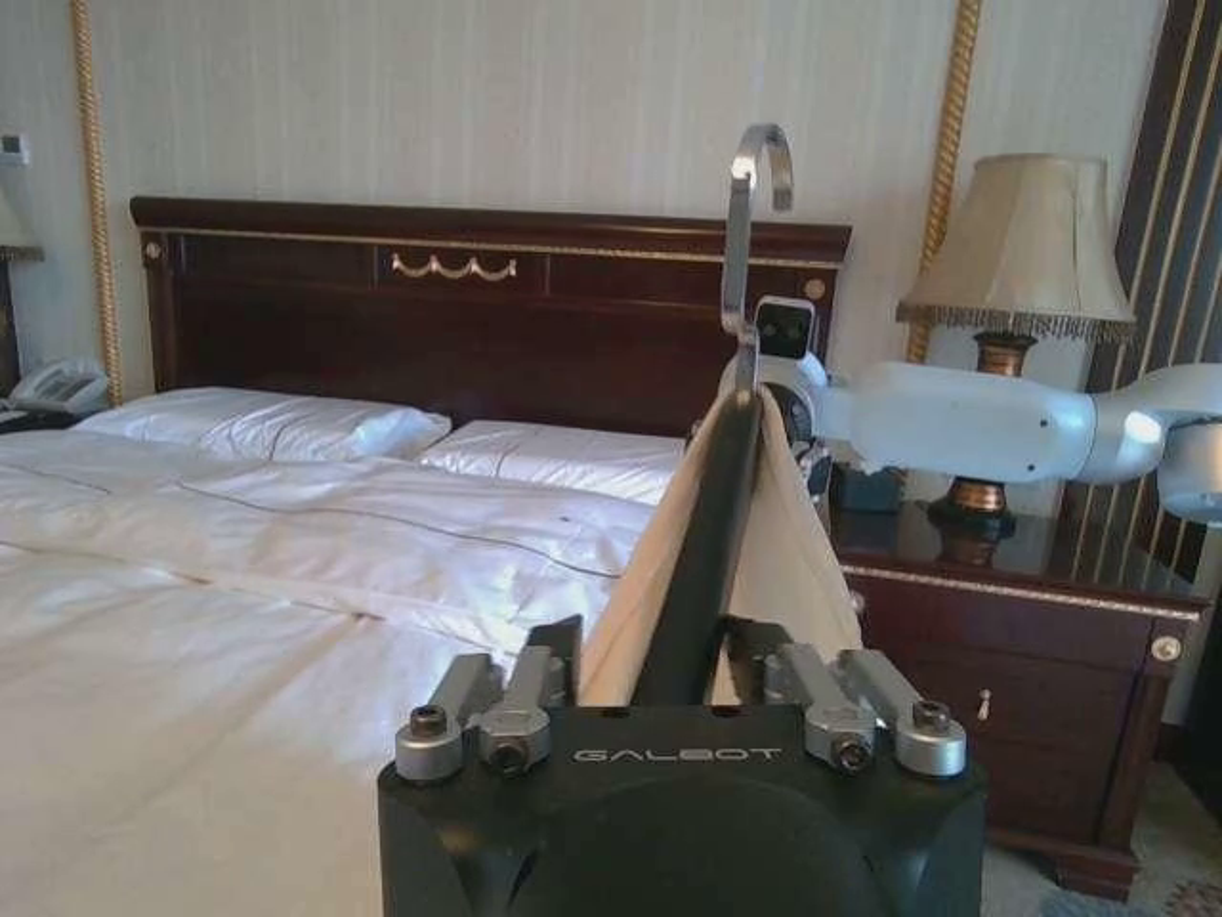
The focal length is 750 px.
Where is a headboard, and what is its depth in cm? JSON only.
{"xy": [575, 319], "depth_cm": 191.5}
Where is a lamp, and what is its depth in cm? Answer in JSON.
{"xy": [1024, 262], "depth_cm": 138.2}
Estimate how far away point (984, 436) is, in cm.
63.3
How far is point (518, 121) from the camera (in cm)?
188.8
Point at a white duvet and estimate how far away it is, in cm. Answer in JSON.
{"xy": [226, 631], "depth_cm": 87.8}
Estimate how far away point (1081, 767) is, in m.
1.373
